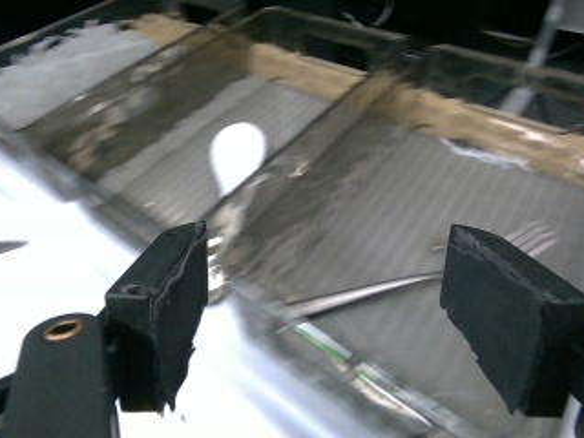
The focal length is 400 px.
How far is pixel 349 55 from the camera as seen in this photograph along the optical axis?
14.87 inches

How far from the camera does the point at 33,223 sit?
12.83 inches

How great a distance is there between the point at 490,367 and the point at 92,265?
0.931 feet

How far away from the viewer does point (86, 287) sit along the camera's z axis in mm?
280

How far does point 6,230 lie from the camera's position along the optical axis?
32.3 centimetres

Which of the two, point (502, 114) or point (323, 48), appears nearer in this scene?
point (502, 114)

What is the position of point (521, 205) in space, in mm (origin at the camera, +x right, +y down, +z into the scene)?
(173, -10, 300)

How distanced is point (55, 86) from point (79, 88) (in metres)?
0.027

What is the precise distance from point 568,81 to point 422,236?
0.148 metres

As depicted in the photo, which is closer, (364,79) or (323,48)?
(364,79)

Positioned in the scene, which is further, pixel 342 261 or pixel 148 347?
pixel 342 261

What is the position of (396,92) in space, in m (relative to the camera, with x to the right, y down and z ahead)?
(0.082, -0.099, 0.312)

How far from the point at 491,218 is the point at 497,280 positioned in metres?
0.239

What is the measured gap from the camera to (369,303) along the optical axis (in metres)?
0.253

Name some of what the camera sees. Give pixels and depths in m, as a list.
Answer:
- fork [411, 278]: 0.262 m

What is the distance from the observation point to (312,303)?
25.4cm

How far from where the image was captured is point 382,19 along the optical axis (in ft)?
5.108

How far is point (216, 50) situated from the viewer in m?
0.365
